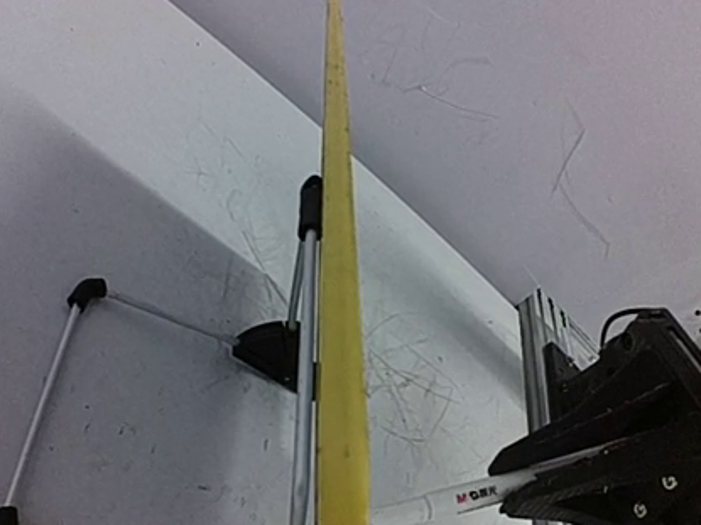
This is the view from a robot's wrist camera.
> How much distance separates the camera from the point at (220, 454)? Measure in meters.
I'd estimate 0.289 m.
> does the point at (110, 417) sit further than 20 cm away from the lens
Yep
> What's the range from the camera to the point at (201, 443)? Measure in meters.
About 0.286 m from the camera.
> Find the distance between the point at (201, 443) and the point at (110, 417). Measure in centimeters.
I'd say 5.2 cm.
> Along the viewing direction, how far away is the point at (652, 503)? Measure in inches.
7.4 in, roughly.
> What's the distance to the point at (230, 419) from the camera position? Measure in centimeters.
The point at (230, 419) sits about 31.0 cm away.
